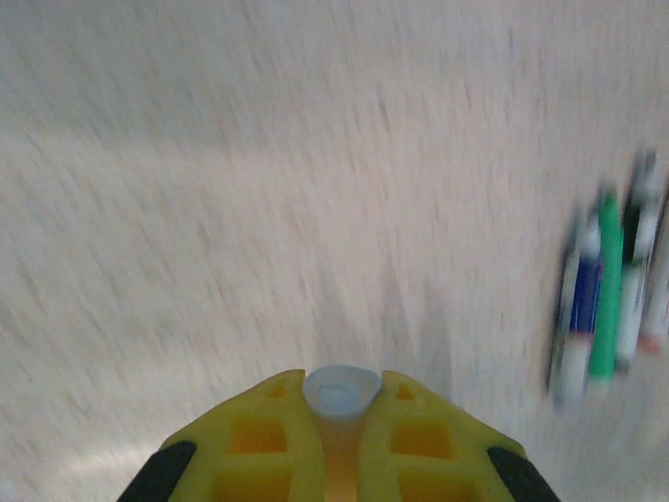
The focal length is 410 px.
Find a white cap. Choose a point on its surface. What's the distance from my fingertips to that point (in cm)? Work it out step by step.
Where the fingertips would meet: at (339, 400), depth ≈ 9.3 cm
White cap: at (340, 391), depth ≈ 8.0 cm
Forward = object depth − fingertip depth = 8.0 − 9.3 = -1.3 cm
Right of the fingertips ≈ 0.0 cm
Down from the fingertips ≈ -0.6 cm
Straight-line distance = √(forward² + right² + down²) = √((-1.3)² + 0.0² + (-0.6)²) = 1.4 cm
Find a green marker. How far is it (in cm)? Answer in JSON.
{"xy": [602, 360], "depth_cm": 24.4}
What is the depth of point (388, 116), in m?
0.185
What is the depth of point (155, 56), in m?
0.149
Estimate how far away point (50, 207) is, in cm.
14.5
